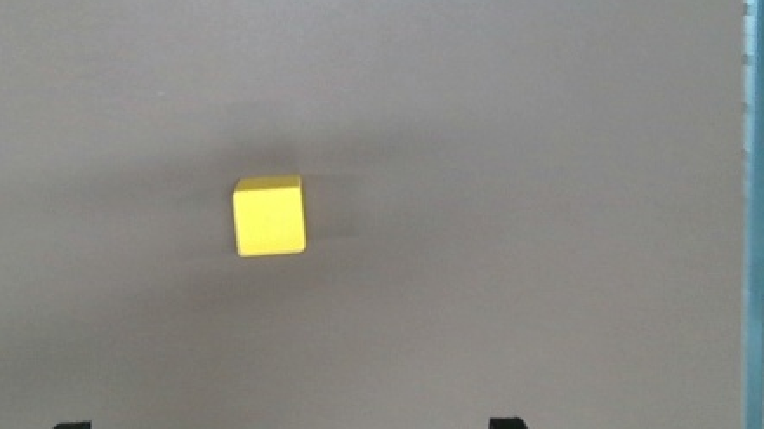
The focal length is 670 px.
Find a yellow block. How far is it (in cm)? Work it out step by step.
Pixel: (268, 205)
Endpoints: (266, 178), (271, 255)
Size in pixels = √((271 - 266)² + (255 - 178)²) = 77 px
Actual size ≈ 5.7 cm
Distance from the camera = focal length · actual size / size in pixels = 670 · 5.7 / 77 = 49.6 cm
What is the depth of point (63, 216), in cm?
53.8
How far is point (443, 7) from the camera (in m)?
0.515
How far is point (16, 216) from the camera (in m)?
0.536
